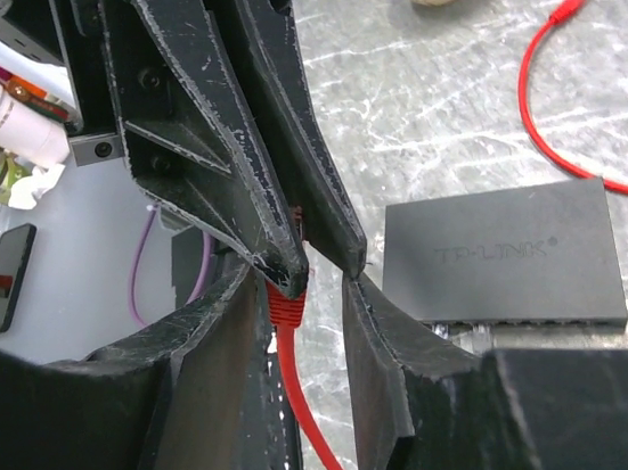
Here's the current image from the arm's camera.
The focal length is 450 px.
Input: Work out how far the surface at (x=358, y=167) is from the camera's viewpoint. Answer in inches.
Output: Approx. 17.5 inches.
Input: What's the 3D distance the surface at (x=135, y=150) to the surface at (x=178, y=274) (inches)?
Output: Approx. 14.7 inches.
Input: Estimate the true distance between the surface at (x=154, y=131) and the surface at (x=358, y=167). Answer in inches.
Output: Approx. 12.6 inches.
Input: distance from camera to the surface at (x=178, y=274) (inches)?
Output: Approx. 19.8 inches.
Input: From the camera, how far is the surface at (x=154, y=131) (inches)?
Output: Approx. 5.5 inches.
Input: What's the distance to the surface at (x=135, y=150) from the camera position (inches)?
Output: Approx. 5.8 inches.
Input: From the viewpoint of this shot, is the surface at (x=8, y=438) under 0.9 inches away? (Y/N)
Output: N.
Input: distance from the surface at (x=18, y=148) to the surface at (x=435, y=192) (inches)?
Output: Approx. 26.0 inches.
